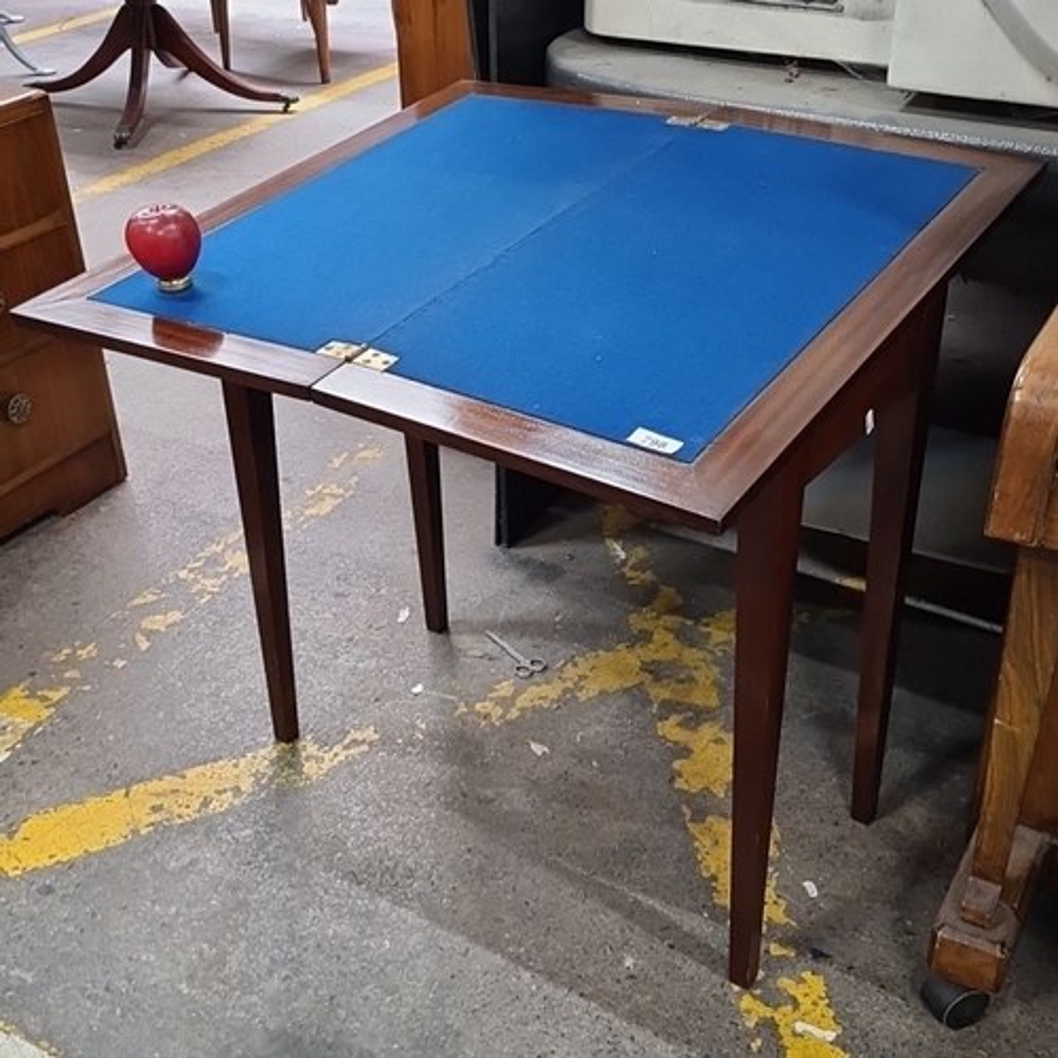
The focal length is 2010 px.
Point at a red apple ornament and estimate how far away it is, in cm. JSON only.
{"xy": [163, 244], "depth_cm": 244.7}
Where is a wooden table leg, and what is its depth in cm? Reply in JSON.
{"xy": [891, 546], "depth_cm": 269.6}
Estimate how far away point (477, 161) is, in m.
2.836
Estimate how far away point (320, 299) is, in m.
2.469
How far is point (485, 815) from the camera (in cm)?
297.1
